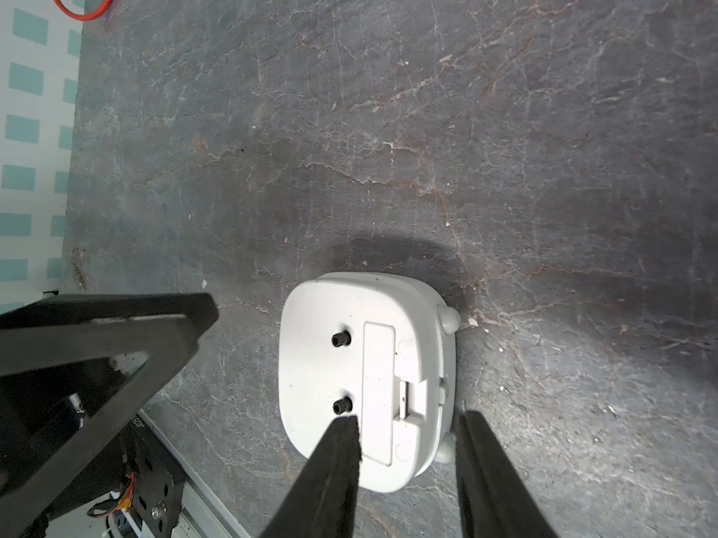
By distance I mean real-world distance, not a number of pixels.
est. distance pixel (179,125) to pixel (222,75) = 72mm.
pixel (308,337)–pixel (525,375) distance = 109mm.
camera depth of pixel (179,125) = 337mm.
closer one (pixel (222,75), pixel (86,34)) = Pixel (222,75).
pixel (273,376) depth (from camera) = 269mm.
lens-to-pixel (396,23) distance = 191mm.
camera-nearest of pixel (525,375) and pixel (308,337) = Pixel (525,375).
